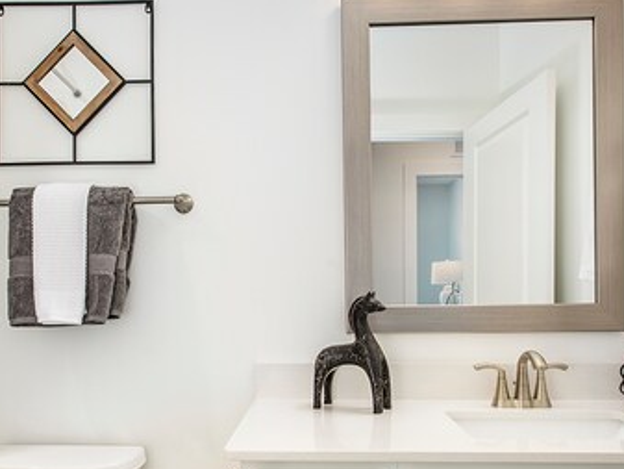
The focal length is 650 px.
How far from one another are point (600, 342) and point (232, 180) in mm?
1024

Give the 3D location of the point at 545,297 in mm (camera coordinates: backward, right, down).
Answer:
(-1684, 583, 162)

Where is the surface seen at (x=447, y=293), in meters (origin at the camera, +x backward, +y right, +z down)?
(-1.69, 0.34, 0.15)

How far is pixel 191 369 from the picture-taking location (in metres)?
1.67

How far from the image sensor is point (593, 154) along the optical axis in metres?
1.72

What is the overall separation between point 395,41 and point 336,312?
2.31ft

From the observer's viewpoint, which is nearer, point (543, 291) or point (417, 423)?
point (417, 423)

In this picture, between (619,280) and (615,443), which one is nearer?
(615,443)

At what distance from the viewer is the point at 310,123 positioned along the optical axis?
173 cm

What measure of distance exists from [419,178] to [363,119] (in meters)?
0.21

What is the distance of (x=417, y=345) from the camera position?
5.54 ft

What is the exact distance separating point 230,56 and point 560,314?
1.06m

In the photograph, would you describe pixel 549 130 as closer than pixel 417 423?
No

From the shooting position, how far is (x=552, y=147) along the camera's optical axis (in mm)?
1715

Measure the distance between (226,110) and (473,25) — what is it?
0.66m

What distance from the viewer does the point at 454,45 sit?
5.71ft

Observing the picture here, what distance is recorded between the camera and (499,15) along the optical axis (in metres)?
1.74

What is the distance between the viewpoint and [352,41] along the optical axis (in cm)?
172

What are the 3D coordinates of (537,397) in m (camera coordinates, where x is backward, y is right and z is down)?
(-1.60, 0.54, 0.40)

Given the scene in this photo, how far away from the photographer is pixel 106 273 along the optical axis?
5.08 ft

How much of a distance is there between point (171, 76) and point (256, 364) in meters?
0.78
